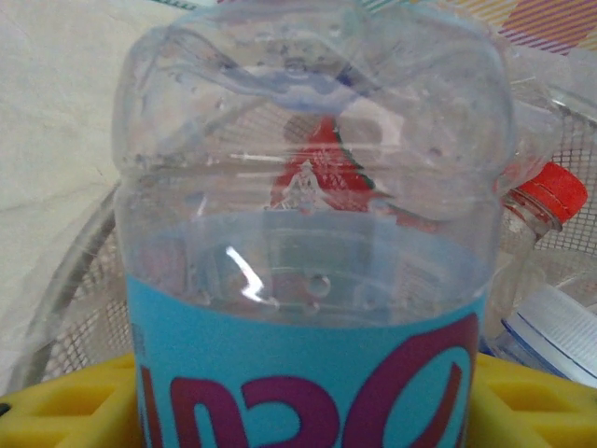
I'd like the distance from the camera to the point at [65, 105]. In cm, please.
Approx. 43.6 centimetres.
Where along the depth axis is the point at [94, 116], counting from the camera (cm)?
Approx. 43.4 centimetres.
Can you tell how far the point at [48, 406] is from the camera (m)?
Approx. 0.065 metres.
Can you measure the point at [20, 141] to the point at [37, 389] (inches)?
Approx. 18.0 inches.
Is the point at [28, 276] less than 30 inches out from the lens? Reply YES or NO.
YES.
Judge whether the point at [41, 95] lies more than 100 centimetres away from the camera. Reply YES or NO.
NO.
